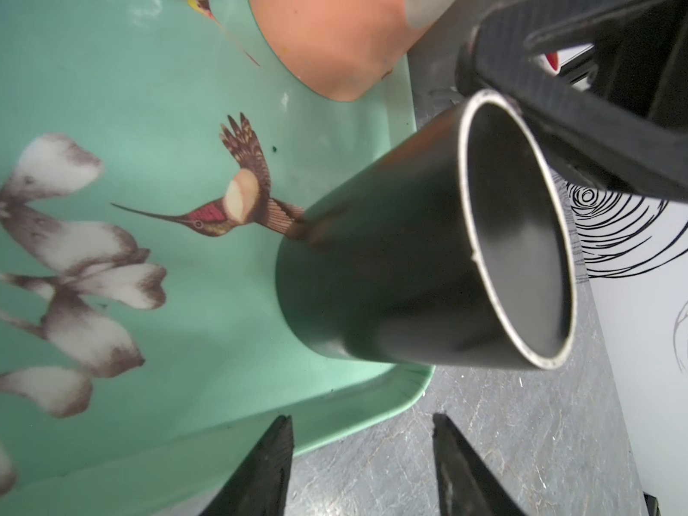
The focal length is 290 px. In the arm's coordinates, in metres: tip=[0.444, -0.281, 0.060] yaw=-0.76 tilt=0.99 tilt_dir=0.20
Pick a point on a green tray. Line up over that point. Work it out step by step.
Green tray: pixel (155, 81)
Going straight down, the gripper lands at: (294, 405)
Gap right in the picture: about -0.072 m
Gap up in the picture: about 0.121 m
Picture right, in the arm's axes = (cos(yaw), sin(yaw)) = (cos(-0.76), sin(-0.76)) = (0.725, -0.689)
Picture up, in the arm's axes = (-sin(yaw), cos(yaw)) = (0.689, 0.725)
Move = gap right * picture right + gap up * picture up = -0.072 * (0.725, -0.689) + 0.121 * (0.689, 0.725) = (0.031, 0.137) m
Target = tip + move = (0.444, -0.281) + (0.031, 0.137) = (0.475, -0.144) m
Distance to move = sqrt(0.031^2 + 0.137^2) = 0.140 m
Lined up to begin with (within 0.02 m)? 0.140 >= 0.02, so no
